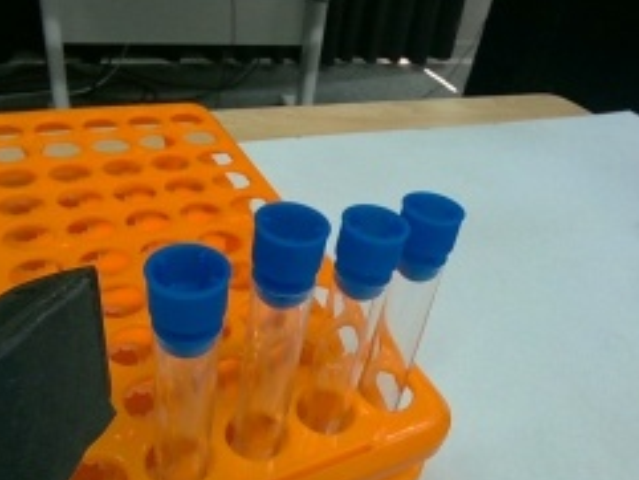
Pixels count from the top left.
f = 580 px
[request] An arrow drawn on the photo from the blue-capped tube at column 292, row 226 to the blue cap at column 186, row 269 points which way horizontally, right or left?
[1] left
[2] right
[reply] [1]
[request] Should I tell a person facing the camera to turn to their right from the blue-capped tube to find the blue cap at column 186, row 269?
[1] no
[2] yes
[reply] [2]
